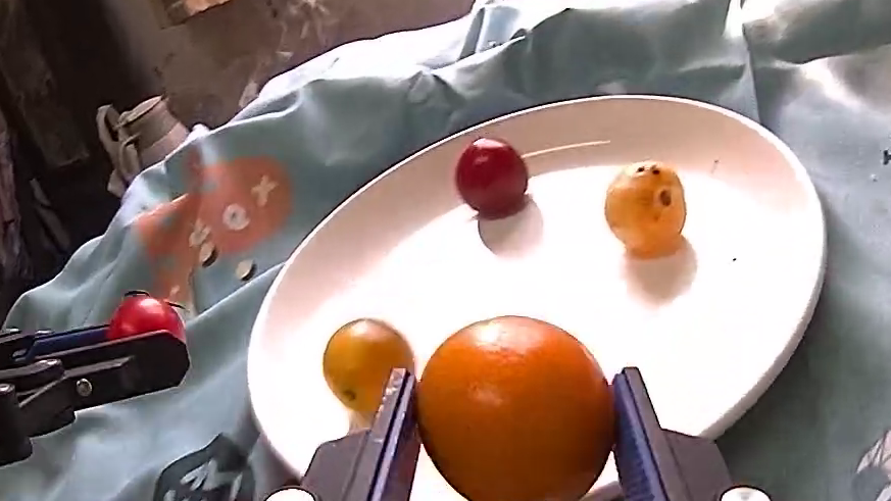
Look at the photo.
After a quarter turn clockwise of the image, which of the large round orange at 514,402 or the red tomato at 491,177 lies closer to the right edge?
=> the red tomato
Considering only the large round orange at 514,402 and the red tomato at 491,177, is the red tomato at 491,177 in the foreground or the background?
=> the background
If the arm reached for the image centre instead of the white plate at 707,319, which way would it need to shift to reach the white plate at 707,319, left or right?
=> right
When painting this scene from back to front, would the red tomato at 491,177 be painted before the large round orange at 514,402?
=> yes
